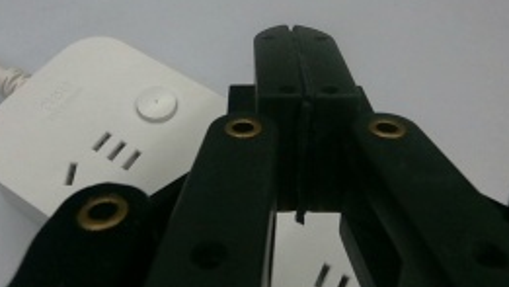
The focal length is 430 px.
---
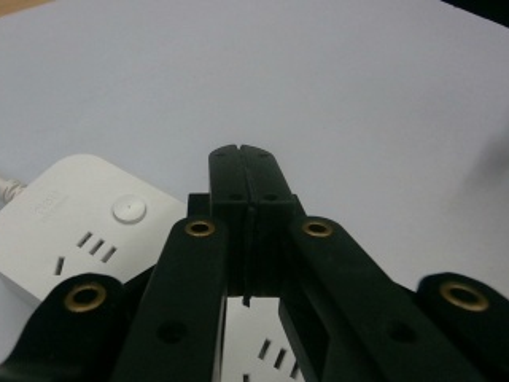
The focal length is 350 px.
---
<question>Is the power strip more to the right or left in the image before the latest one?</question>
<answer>Left</answer>
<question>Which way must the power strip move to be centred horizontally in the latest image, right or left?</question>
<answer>Right</answer>
